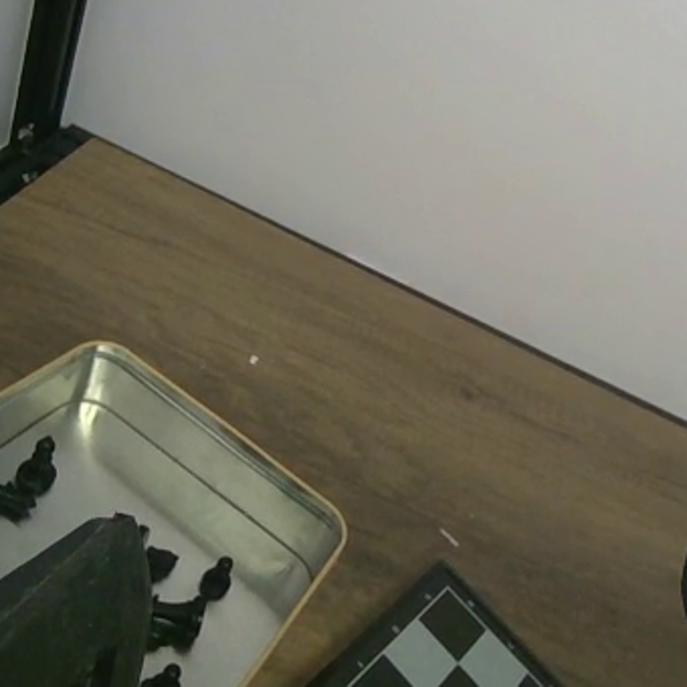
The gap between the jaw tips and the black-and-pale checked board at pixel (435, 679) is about 15 inches.
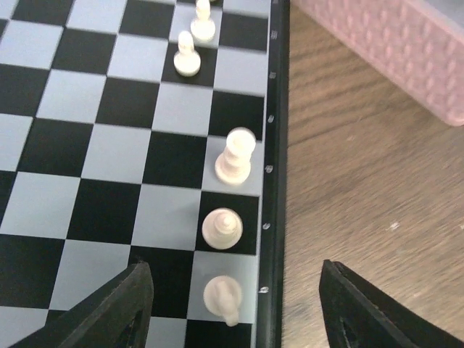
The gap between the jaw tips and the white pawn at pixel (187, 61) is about 5 inches.
